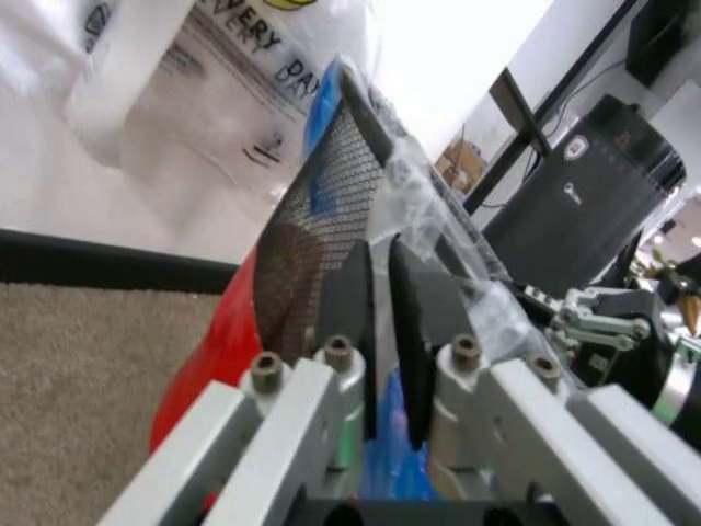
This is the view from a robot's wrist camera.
What is the range offset of the spot at column 70, row 444 behind the spot at column 668, row 319?
[A] 2.9 centimeters
[B] 11.9 centimeters
[C] 1.4 centimeters
[D] 5.8 centimeters
[D]
distance from the spot at column 77, row 115 to the spot at column 70, row 444?
[A] 219.7 centimeters
[B] 103.9 centimeters
[C] 23.2 centimeters
[D] 49.1 centimeters
[C]
Quick one: depth of the spot at column 91, row 424?
[A] 35.4 centimeters
[B] 19.2 centimeters
[C] 65.2 centimeters
[D] 120.1 centimeters
[A]
Range to the spot at column 68, row 58?
[A] 55.4 centimeters
[B] 26.2 centimeters
[C] 248.0 centimeters
[D] 117.2 centimeters
[B]
Tell me the distance between the camera and the spot at column 506, row 92.
[A] 12.0 centimeters
[B] 113.6 centimeters
[C] 53.7 centimeters
[D] 25.4 centimeters
[B]
